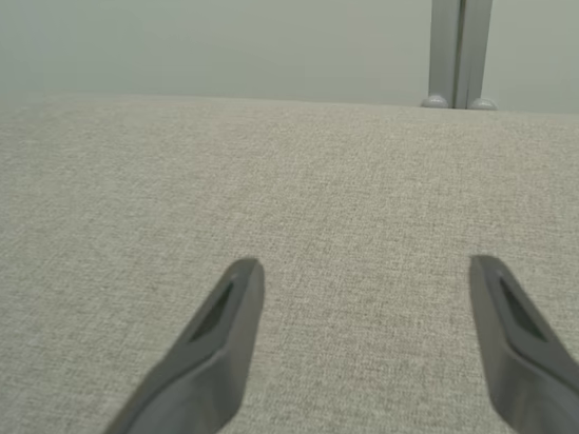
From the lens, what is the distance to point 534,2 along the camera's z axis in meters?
0.61

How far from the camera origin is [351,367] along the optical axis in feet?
0.60

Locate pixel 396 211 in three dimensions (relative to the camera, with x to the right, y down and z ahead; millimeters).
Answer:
(54, -3, 257)

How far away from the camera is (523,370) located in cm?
7.6

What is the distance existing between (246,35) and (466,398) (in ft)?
2.27

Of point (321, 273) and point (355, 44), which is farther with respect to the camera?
point (355, 44)

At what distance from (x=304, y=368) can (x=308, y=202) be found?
0.11 metres

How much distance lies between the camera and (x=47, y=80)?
36.44 inches

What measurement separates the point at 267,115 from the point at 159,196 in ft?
0.44

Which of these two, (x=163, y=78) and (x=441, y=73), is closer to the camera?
(x=441, y=73)

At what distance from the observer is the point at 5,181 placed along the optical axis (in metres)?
0.33

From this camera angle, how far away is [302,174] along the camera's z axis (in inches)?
11.76

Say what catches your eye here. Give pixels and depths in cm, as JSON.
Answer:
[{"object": "metal post", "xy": [447, 8], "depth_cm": 65.8}]

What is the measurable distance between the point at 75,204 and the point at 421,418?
217 mm

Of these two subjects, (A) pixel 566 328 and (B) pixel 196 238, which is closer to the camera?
(A) pixel 566 328

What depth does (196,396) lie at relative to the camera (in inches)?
3.15

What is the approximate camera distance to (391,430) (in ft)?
0.53

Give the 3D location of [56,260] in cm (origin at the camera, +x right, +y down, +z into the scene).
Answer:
(-10.8, 2.1, 25.5)
